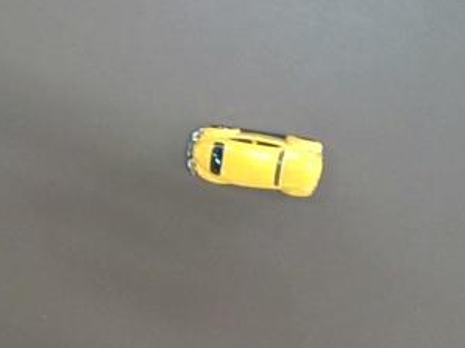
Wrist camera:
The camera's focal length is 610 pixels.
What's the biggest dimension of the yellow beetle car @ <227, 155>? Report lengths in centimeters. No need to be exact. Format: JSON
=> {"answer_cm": 11}
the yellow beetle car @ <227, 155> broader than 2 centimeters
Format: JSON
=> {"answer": true}
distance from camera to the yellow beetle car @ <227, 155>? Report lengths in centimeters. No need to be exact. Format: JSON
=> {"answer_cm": 47}
